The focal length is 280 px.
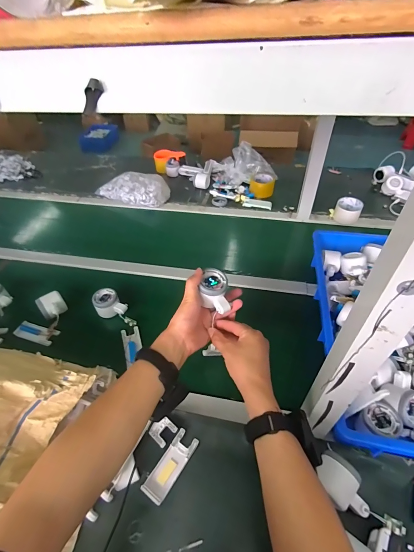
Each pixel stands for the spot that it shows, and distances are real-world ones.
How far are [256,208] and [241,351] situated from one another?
750mm

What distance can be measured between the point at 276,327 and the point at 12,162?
160.8cm

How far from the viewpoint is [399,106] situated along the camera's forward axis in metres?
0.179

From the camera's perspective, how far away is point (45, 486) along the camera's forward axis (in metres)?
0.289

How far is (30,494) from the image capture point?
11.04 inches

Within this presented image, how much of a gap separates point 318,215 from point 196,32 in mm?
957

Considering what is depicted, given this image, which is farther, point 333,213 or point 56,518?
point 333,213

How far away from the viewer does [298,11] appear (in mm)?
155

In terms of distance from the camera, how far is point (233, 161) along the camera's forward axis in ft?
4.013

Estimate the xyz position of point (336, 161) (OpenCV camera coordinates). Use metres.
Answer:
(0.588, -0.522, 1.288)

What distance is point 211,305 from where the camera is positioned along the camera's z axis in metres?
0.515

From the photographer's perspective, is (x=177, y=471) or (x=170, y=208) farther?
(x=170, y=208)

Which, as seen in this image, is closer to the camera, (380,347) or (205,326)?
(380,347)

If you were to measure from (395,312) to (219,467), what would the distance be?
42.2 centimetres

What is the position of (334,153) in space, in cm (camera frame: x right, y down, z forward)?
(57.9, -55.5, 128.2)

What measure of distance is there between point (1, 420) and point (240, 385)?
35.4 cm

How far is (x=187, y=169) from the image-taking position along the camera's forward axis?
1.314 meters

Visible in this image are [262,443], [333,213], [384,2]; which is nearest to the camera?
[384,2]

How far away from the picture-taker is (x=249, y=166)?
4.049 ft

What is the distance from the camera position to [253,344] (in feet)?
1.432

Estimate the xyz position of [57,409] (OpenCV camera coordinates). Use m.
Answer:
(-0.239, 0.213, 0.451)

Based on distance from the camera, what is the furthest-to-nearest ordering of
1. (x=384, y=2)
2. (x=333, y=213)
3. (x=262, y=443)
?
1. (x=333, y=213)
2. (x=262, y=443)
3. (x=384, y=2)

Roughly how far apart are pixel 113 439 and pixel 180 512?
21.4 cm
